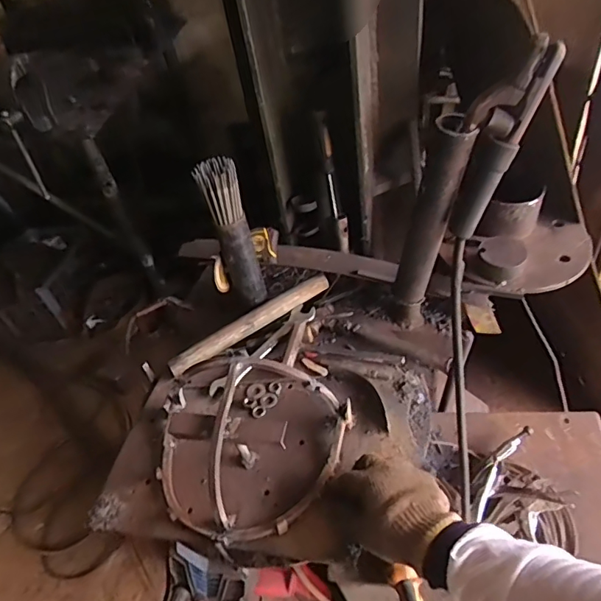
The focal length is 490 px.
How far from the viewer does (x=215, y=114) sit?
1.99 meters

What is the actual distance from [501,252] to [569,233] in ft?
0.49

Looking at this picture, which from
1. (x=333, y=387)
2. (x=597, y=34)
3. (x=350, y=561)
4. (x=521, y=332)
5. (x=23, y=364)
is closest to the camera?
(x=350, y=561)

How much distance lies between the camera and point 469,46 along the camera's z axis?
1.11m

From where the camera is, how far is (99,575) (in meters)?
1.36

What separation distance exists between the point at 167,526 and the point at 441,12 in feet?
3.90

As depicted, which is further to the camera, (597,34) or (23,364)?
(23,364)

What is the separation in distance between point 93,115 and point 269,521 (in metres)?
1.10

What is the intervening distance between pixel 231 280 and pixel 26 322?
1368 millimetres

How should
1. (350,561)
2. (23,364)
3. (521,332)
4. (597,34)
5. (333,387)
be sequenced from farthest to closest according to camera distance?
(23,364) → (597,34) → (521,332) → (333,387) → (350,561)

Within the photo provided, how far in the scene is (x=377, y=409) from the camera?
0.66m

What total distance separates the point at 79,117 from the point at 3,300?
2.997ft

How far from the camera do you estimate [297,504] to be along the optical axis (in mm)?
590

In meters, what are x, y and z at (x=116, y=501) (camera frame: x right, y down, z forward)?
(-0.237, 0.259, 0.638)

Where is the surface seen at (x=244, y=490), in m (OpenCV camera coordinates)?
(-0.070, 0.240, 0.625)

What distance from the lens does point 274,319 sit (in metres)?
0.80

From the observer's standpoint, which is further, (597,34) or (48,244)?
(48,244)

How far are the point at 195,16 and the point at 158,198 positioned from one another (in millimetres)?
682

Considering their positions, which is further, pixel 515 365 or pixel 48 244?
pixel 48 244

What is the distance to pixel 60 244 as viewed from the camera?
79.04 inches

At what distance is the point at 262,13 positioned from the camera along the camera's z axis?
2.295 feet

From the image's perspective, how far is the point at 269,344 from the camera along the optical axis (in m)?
0.77

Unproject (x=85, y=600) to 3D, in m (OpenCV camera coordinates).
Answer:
(-0.578, 0.805, 1.326)
